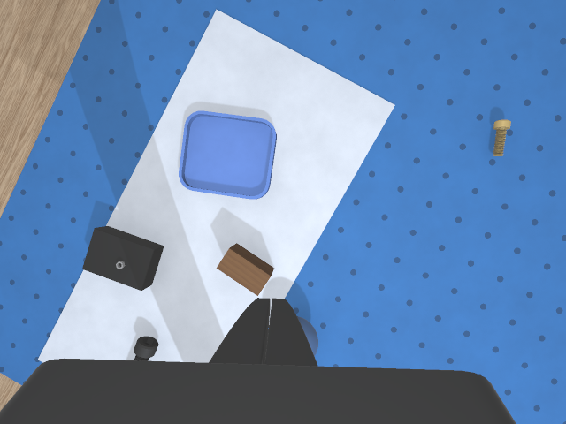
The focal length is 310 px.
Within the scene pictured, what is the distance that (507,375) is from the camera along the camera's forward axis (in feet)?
1.45

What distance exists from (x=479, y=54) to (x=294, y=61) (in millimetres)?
254

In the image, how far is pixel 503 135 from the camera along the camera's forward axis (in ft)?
1.36

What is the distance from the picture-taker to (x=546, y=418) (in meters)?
0.44

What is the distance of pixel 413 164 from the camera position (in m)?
0.44

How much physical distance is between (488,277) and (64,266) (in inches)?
24.89

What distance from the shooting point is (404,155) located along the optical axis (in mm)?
439

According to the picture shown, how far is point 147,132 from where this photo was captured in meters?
0.46

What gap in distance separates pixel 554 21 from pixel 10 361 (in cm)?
94.6

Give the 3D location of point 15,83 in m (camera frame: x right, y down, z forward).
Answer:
(-1.201, -0.578, 1.394)

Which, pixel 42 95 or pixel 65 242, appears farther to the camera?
pixel 42 95

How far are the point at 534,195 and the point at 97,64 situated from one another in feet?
2.15

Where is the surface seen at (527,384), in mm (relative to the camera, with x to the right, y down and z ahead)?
(348, 246, 441)

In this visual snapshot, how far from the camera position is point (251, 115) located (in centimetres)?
44.8

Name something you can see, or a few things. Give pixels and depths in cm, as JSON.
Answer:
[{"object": "nut", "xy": [118, 266], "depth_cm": 43.7}, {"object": "bolt", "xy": [145, 348], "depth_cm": 44.5}, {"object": "block", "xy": [246, 268], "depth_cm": 41.2}, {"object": "tray", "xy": [227, 155], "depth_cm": 45.0}]

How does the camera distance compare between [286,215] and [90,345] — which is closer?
[286,215]

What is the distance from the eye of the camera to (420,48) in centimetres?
43.0
